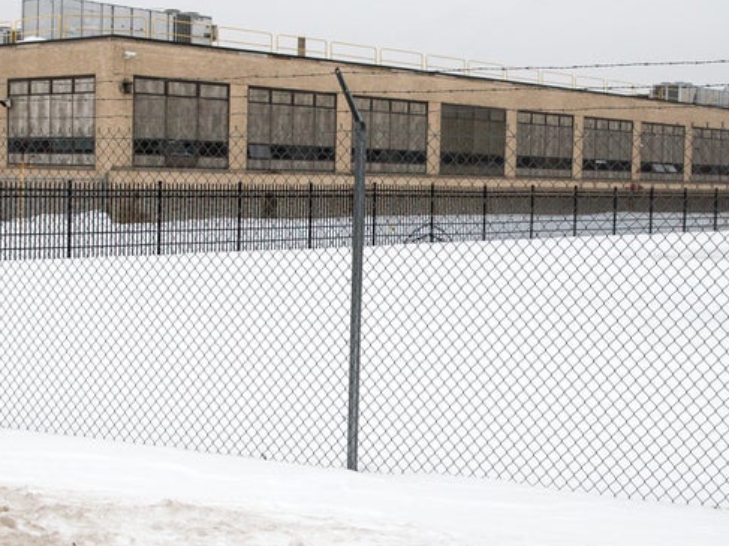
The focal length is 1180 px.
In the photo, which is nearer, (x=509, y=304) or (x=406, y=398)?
(x=406, y=398)

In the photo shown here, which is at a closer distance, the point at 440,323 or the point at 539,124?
the point at 440,323

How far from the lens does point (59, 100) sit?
44.0 metres

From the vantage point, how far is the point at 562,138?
57.2m

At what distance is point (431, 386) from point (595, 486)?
3.87m

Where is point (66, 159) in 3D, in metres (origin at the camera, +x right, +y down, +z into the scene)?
(-10.99, -4.19, 44.04)

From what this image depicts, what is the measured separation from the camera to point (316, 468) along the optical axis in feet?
24.9

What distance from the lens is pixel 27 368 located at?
39.9 feet

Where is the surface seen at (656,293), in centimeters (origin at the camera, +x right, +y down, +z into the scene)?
(455, 33, 1822)

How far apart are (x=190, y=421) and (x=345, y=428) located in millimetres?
1260

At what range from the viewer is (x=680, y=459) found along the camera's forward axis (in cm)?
853

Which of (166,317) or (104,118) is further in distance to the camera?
(104,118)

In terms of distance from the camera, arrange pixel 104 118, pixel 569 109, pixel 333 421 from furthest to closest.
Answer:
pixel 569 109
pixel 104 118
pixel 333 421

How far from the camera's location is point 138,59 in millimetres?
42909

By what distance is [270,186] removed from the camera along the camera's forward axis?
4482cm

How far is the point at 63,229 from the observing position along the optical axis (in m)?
33.0

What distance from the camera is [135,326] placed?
1548 cm

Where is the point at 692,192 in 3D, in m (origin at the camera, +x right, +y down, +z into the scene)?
(16.32, -4.01, 58.32)

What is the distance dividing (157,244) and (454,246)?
26.0ft

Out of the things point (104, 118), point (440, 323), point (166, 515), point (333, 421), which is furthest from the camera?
point (104, 118)

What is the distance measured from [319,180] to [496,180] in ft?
33.3

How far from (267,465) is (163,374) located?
14.8ft

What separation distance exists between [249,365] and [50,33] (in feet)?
126
